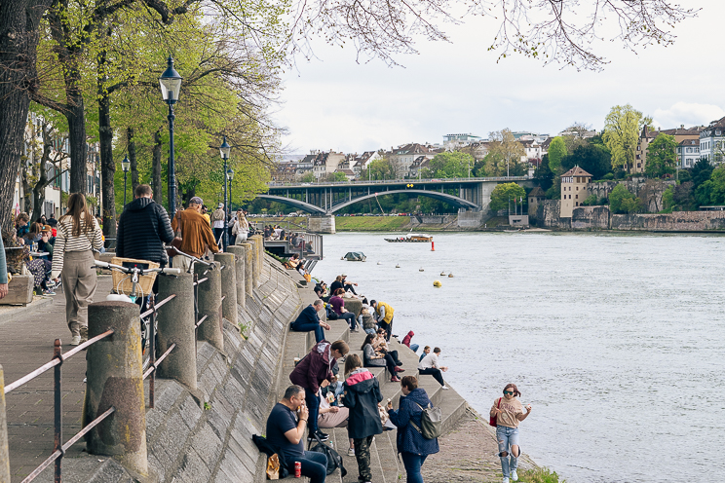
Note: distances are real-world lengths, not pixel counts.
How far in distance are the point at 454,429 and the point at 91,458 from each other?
14.1 metres

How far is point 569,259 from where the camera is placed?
8000 cm

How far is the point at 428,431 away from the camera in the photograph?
11.2 meters

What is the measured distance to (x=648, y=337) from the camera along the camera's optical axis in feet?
121

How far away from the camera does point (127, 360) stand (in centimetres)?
485

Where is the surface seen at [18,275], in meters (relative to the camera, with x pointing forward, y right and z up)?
(13.98, -5.20, -0.51)

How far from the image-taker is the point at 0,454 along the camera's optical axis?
2910 millimetres

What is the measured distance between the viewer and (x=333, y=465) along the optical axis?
10637mm

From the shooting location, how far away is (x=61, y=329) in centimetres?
1102

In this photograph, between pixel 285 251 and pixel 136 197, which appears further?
pixel 285 251

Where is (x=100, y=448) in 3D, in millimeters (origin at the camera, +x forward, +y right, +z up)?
(4885, -1373, -1087)

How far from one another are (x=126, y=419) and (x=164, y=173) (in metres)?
39.7

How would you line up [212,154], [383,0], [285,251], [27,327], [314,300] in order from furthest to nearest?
[285,251] > [212,154] > [314,300] > [27,327] > [383,0]

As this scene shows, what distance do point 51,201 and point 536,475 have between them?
46131 millimetres

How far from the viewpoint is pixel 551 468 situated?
61.1 ft

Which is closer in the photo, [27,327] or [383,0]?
[383,0]

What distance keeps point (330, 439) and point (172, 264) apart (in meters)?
3.40

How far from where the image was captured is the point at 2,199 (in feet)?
42.1

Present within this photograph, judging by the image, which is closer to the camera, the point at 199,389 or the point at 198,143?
the point at 199,389

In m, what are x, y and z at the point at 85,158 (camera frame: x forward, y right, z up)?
(22.41, -6.69, 2.01)

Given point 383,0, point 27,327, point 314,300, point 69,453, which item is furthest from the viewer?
point 314,300

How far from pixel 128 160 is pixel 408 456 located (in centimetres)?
2568

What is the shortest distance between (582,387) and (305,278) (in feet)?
45.5
